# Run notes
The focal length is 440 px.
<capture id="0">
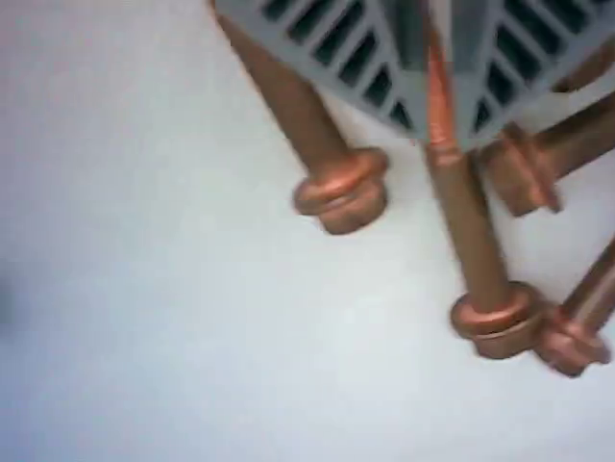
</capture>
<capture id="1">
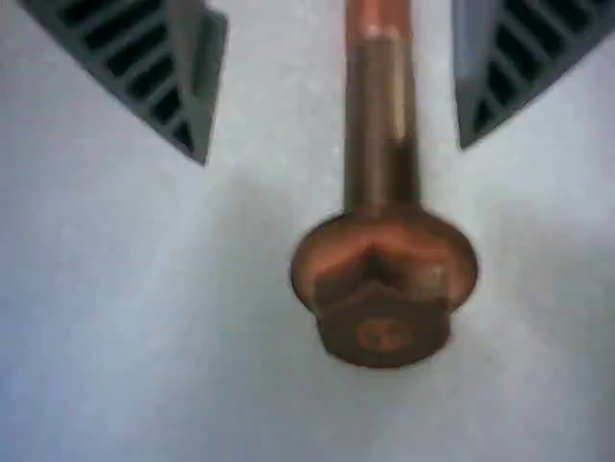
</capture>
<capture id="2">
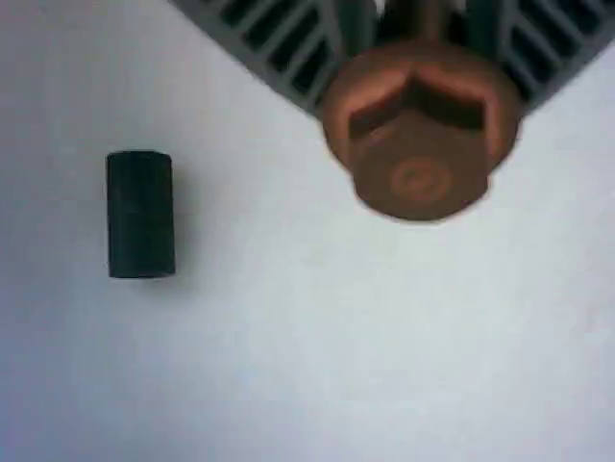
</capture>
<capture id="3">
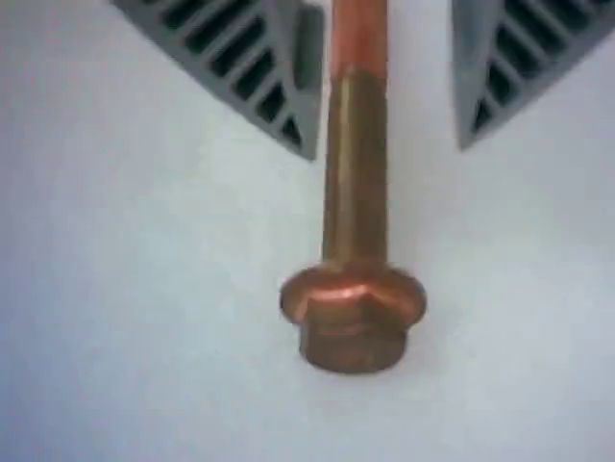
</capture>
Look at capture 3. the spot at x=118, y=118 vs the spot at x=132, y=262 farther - the spot at x=132, y=262
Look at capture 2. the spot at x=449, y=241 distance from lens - 271 millimeters
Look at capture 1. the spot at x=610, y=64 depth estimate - 97 millimeters
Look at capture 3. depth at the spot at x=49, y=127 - 146 millimeters
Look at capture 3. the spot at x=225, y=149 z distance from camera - 149 millimeters
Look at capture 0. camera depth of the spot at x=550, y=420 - 151 millimeters
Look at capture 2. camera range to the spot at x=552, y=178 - 269 millimeters
